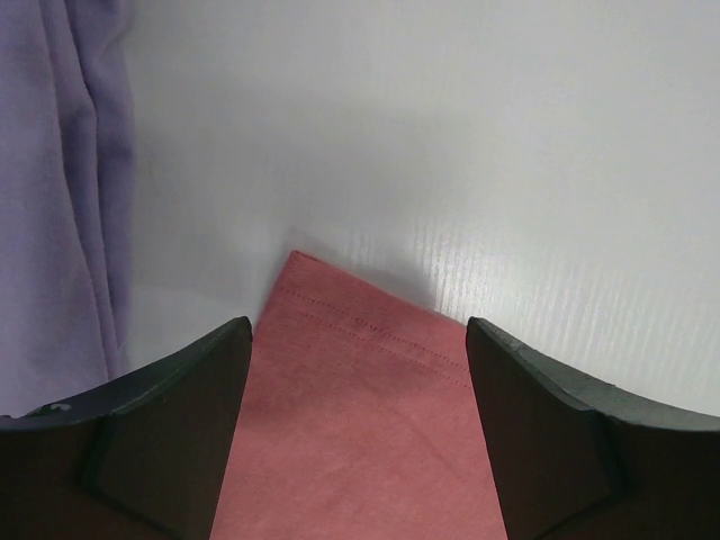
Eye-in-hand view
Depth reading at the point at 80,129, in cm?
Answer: Approximately 12.5 cm
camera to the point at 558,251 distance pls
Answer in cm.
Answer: Approximately 17.3 cm
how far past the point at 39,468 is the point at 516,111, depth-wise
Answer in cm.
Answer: Approximately 10.5 cm
